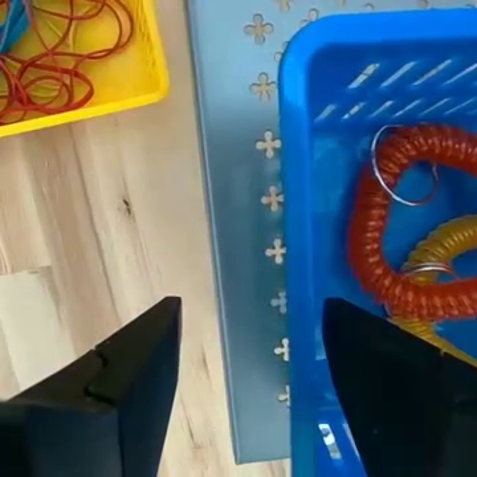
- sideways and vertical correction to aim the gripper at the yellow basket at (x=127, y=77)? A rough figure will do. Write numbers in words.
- left: six centimetres, then up: six centimetres
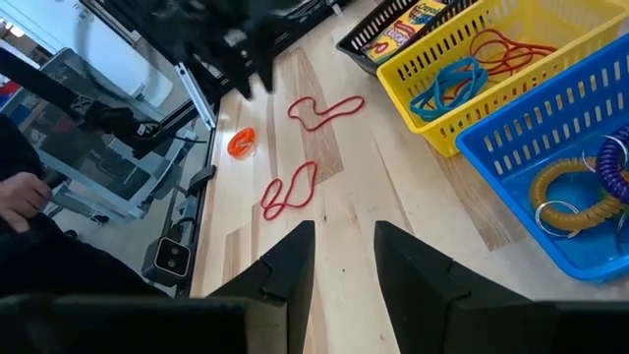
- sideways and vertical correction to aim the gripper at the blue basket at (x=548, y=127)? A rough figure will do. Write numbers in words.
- right: fifteen centimetres, then up: one centimetre
